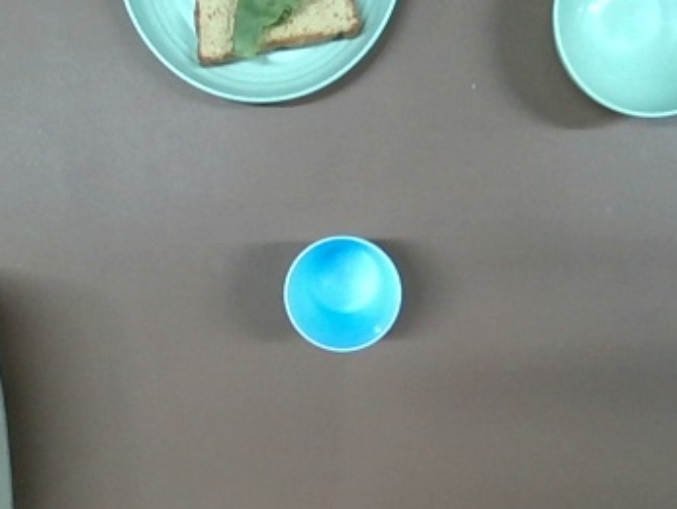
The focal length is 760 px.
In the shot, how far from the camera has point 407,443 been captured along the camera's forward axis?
0.595m

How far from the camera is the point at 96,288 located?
0.588 meters

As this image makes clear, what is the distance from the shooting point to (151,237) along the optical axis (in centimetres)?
58.4

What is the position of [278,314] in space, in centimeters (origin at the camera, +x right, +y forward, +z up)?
(-4.7, 58.8, -4.7)

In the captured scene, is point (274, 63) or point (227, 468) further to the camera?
point (227, 468)

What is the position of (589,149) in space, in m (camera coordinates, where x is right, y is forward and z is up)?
(0.183, 0.572, 0.075)

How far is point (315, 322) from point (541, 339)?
175mm

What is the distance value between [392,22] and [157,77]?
0.576 feet

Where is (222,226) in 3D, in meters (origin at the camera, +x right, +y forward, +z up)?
(-0.089, 0.582, 0.021)

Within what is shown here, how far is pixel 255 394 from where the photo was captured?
1.949 feet

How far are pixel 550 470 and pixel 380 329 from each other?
19.2 centimetres

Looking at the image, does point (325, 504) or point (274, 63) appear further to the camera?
point (325, 504)

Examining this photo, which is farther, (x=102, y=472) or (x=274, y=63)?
(x=102, y=472)

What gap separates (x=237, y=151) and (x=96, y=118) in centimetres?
10.9

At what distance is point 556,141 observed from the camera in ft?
1.876

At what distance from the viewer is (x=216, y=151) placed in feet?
1.893

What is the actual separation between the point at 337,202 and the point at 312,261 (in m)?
0.049

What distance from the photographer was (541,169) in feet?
1.884

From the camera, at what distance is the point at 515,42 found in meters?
0.566

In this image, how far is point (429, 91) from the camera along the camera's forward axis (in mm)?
570

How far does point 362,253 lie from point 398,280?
0.046 meters
